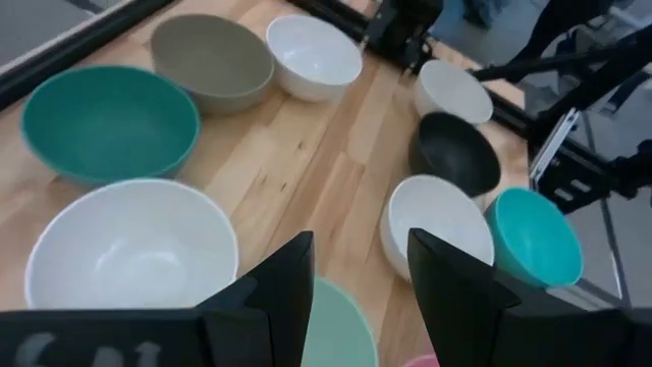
> Is the teal bowl located at column 112, row 120 at a distance of more than 90 centimetres from the gripper's fingertips, in a straight line?
no
> With respect to the picture, does the teal bowl located at column 112, row 120 head down or up to reach the white bowl located at column 134, row 250?
down
> Does the white bowl located at column 134, row 250 appear to the left of the jaws?
yes
